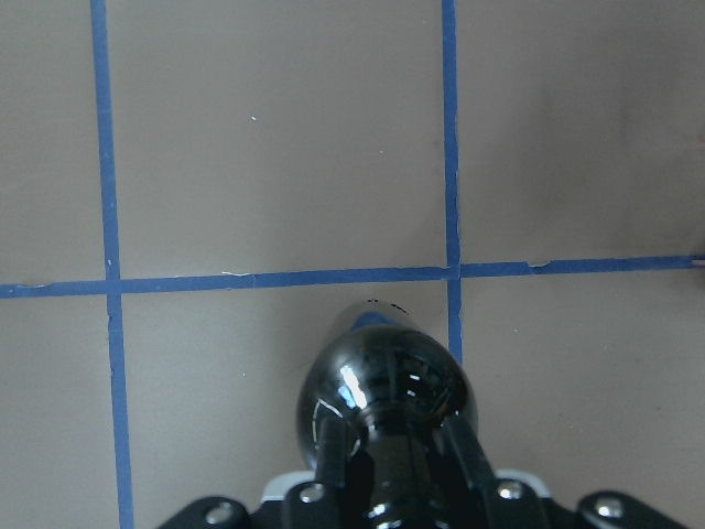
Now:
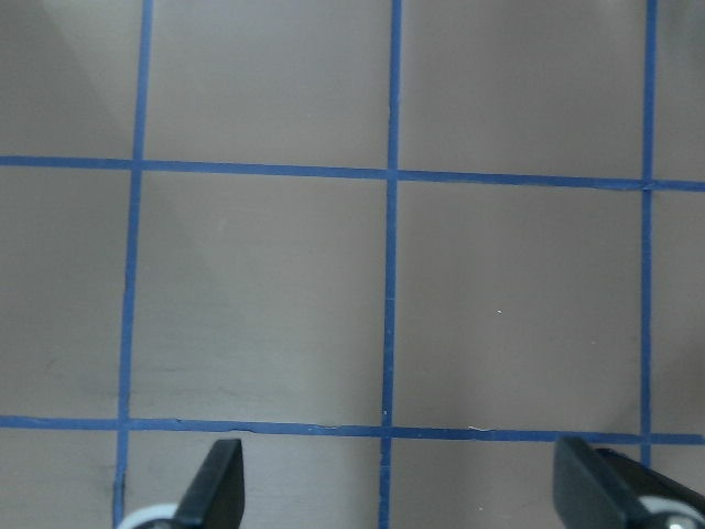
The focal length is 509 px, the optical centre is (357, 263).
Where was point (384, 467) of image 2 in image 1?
[115, 332]
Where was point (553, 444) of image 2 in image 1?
[334, 287]
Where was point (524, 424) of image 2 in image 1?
[295, 265]
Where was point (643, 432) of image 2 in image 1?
[450, 263]
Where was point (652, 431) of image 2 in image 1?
[462, 261]
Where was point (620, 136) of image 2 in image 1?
out of view
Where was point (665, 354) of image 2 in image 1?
[477, 161]
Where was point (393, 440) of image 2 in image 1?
[124, 297]
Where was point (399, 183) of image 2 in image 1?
out of view
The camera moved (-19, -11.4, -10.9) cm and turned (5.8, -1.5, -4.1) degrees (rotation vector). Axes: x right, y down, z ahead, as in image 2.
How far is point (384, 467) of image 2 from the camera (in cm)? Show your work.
In image 1: (115, 332)
Lens distortion: small
Without the rotation = (115, 332) rotated by (-5.8, 1.5, 4.1) degrees = (121, 367)
Shift in x = 121 - 384 = -263 px
Pixels from centre = 121 - 357 = -236 px
Depth = (focal length * move right - pixels from centre * move ahead) / shift = (509 * (-19) - (-236) * (-10.9)) / (-263) = (-9671 - 2572.4) / (-263) = -12243.4 / (-263) = 46.6 cm
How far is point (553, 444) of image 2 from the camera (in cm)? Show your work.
In image 1: (334, 287)
Lens distortion: small
Without the rotation = (334, 287) rotated by (-5.8, 1.5, 4.1) degrees = (344, 338)
Shift in x = 344 - 553 = -209 px
Pixels from centre = 344 - 357 = -13 px
Depth = (focal length * move right - pixels from centre * move ahead) / shift = (509 * (-19) - (-13) * (-10.9)) / (-209) = (-9671 - 141.7) / (-209) = -9812.7 / (-209) = 47.0 cm
